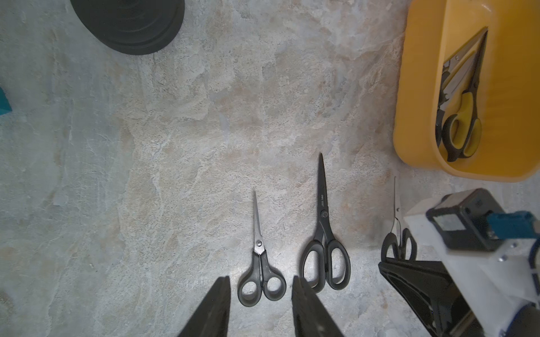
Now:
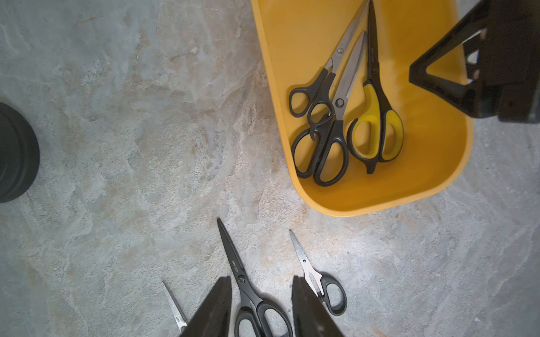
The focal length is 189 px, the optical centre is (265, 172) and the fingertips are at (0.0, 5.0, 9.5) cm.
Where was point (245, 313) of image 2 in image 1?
[317, 245]
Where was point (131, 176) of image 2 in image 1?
[260, 84]
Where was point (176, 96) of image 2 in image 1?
[323, 32]
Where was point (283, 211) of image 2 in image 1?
[373, 168]
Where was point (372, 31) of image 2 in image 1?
[480, 56]
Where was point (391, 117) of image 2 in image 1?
[476, 124]
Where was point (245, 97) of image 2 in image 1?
[376, 61]
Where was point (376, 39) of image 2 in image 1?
[482, 62]
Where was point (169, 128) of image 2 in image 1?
[307, 57]
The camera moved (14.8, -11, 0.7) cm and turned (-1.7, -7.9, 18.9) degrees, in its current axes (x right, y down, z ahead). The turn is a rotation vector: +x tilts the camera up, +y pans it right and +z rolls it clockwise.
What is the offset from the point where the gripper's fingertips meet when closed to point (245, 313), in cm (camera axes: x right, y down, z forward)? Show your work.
Match in image 1: (317, 245)
Lens distortion: small
Without the rotation = (317, 245) rotated by (1.7, 7.9, -18.9) degrees = (367, 217)
Parallax in x = 367 − 245 = 122 px
Pixels from centre = 367 − 265 = 102 px
Depth = (focal length × move right − pixels from centre × move ahead) / parallax = (189 × 14.8 − 102 × 0.7) / 122 = (2797.2 − 71.4) / 122 = 2725.8 / 122 = 22.3 cm
Right of the camera ≈ -2.3 cm
Down from the camera ≈ 15.6 cm
From the fingertips = (right, down, depth) − fingertips = (-2.3, 15.6, 22.3) − (0.0, 5.0, 9.5) = (-2.3, 10.6, 12.8) cm
Between the fingers? no
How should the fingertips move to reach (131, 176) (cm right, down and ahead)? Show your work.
Match in image 1: (260, 84)
Lens distortion: small
Without the rotation = (260, 84) rotated by (1.7, 7.9, -18.9) degrees = (256, 80)
Parallax in x = 256 − 131 = 125 px
Pixels from centre = 256 − 265 = -9 px
Depth = (focal length × move right − pixels from centre × move ahead) / parallax = (189 × 14.8 − (-9) × 0.7) / 125 = (2797.2 − (-6.3)) / 125 = 2803.5 / 125 = 22.4 cm
Right of the camera = (x − centre x) × depth / focal length = (131 − 265) × 22.4 / 189 = -15.9 cm
Down from the camera = (y − centre y) × depth / focal length = (176 − 172) × 22.4 / 189 = 0.5 cm
From the fingertips = (right, down, depth) − fingertips = (-15.9, 0.5, 22.4) − (0.0, 5.0, 9.5) = (-15.9, -4.5, 12.9) cm
Between the fingers? no
